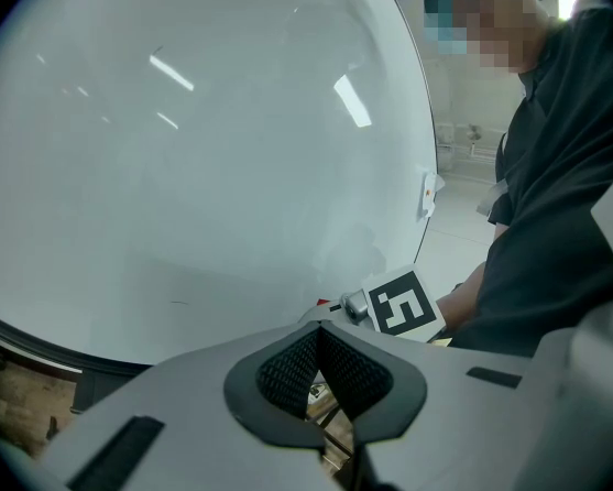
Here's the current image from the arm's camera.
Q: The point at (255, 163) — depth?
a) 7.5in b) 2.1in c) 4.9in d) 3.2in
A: c
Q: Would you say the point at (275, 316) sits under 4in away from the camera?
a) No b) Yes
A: a
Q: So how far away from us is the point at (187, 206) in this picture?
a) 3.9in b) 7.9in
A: a
